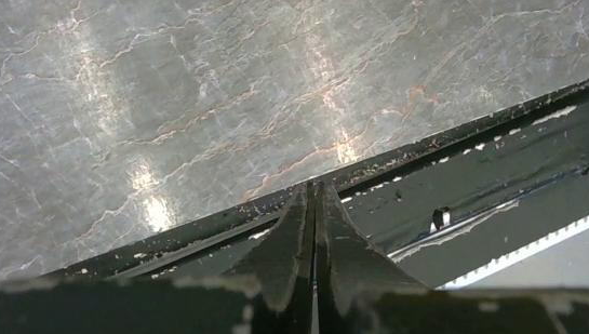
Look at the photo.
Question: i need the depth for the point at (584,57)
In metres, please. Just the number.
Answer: 0.364

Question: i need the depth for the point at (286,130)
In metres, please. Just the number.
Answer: 0.324

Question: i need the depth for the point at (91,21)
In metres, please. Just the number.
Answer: 0.273

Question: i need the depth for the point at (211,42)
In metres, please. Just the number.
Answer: 0.292

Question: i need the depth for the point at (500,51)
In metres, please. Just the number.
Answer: 0.343

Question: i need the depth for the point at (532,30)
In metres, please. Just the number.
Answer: 0.343

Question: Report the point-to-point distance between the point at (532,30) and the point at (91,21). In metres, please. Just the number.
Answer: 0.309

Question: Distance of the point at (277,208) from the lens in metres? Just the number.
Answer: 0.346

